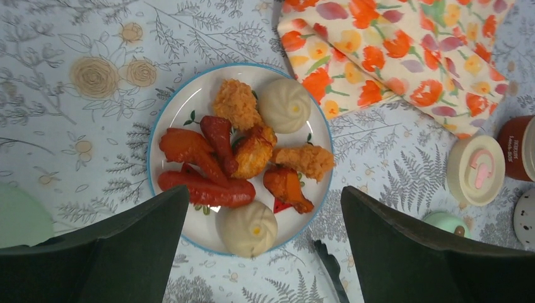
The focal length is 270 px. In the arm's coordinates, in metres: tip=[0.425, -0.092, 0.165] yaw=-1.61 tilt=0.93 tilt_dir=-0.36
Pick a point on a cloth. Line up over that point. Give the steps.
Cloth: pixel (374, 52)
Spot straight below the gripper: (217, 173)
Offset right in the picture: about 0.191 m
Offset up in the picture: about 0.143 m
Picture right, in the arm's axes = (cos(yaw), sin(yaw)) = (cos(-1.61), sin(-1.61)) = (-0.039, -0.999)
Picture up, in the arm's axes = (-sin(yaw), cos(yaw)) = (0.999, -0.039)
Move = offset right * picture right + offset up * picture up = 0.191 * (-0.039, -0.999) + 0.143 * (0.999, -0.039) = (0.135, -0.196) m
Target = tip + move = (0.425, -0.092) + (0.135, -0.196) = (0.560, -0.288) m
Length of the move = sqrt(0.135^2 + (-0.196)^2) = 0.238 m
Lined up already (within 0.02 m)? 0.238 >= 0.02, so no
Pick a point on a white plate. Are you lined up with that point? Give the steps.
White plate: pixel (194, 97)
Spot straight below the gripper: (217, 173)
Offset right in the picture: about -0.018 m
Offset up in the picture: about 0.077 m
Picture right, in the arm's axes = (cos(yaw), sin(yaw)) = (cos(-1.61), sin(-1.61)) = (-0.039, -0.999)
Picture up, in the arm's axes = (-sin(yaw), cos(yaw)) = (0.999, -0.039)
Move = offset right * picture right + offset up * picture up = -0.018 * (-0.039, -0.999) + 0.077 * (0.999, -0.039) = (0.078, 0.015) m
Target = tip + move = (0.425, -0.092) + (0.078, 0.015) = (0.503, -0.077) m
Length of the move = sqrt(0.078^2 + 0.015^2) = 0.079 m
Lined up (within 0.02 m)? 0.079 >= 0.02, so no
